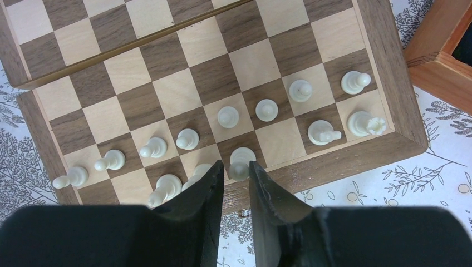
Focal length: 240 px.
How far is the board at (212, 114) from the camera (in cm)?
18.4
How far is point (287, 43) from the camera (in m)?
0.170
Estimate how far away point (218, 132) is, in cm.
18.1
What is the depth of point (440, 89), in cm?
17.4
